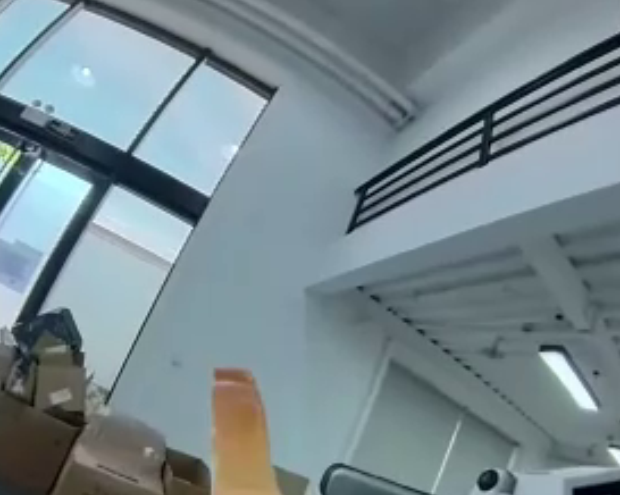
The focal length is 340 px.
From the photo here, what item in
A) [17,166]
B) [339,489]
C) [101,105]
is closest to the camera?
[339,489]

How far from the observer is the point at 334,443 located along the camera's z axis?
301.9 centimetres

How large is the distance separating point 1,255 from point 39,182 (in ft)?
2.575

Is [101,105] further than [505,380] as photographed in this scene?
No

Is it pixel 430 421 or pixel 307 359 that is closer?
pixel 307 359

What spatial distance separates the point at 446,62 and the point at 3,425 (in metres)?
5.273

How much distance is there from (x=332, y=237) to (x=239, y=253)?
3.374 ft

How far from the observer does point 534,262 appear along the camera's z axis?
73.10 inches

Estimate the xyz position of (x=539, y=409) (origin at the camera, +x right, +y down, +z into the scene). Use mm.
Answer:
(3308, 1999, 4138)

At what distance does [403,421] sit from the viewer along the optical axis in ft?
11.723

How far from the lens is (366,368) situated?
3.441 metres

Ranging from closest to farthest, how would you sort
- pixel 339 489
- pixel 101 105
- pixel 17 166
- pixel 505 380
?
pixel 339 489, pixel 17 166, pixel 101 105, pixel 505 380

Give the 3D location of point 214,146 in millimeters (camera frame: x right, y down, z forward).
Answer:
(-965, -1098, 3640)

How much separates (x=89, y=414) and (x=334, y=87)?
166.80 inches

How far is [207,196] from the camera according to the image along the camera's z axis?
3411 millimetres

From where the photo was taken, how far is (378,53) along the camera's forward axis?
4246 millimetres

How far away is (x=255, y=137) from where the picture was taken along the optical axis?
3.632 metres

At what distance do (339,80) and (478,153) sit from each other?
2.142m

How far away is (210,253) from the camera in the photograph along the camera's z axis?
300.7cm

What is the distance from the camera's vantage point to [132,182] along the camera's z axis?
3102 mm

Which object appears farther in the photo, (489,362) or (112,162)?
(489,362)

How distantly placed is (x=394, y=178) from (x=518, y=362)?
2282mm

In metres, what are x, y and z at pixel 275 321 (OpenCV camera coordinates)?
(-0.302, 0.666, 3.093)
